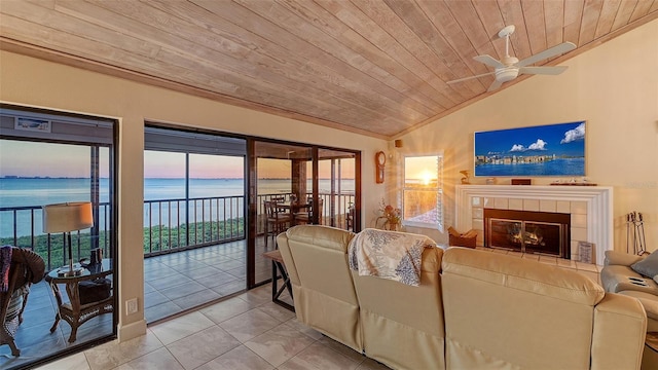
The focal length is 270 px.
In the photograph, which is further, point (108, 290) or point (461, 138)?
point (461, 138)

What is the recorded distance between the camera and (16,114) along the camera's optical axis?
2021 millimetres

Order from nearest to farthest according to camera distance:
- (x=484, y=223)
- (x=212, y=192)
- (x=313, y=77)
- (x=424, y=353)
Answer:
(x=424, y=353)
(x=313, y=77)
(x=484, y=223)
(x=212, y=192)

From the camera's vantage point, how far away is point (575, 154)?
166 inches

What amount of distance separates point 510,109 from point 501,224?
2.03 metres

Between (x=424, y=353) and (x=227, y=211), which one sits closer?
(x=424, y=353)

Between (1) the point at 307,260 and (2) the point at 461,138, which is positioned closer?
(1) the point at 307,260

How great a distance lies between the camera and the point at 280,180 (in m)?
4.08

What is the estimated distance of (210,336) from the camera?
2.53m

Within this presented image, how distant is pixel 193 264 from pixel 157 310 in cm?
156

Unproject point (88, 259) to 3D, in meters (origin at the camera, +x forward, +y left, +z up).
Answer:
(2.63, 2.31, -0.72)

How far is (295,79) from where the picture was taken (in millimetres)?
3129

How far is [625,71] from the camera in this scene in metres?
3.89

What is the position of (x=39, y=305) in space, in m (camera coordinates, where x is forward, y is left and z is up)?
(2.72, 2.88, -1.20)

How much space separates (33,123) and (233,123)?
5.39 feet

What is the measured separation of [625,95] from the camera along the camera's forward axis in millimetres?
3887

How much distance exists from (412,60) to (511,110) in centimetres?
263

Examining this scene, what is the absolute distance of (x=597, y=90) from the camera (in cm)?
407

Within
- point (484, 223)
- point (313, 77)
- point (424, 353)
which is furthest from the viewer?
point (484, 223)

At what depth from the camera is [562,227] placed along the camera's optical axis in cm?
436

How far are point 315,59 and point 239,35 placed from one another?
84 centimetres

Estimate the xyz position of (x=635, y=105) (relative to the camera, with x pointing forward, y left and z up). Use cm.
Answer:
(383, -430, 112)

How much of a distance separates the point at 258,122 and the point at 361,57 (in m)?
1.49
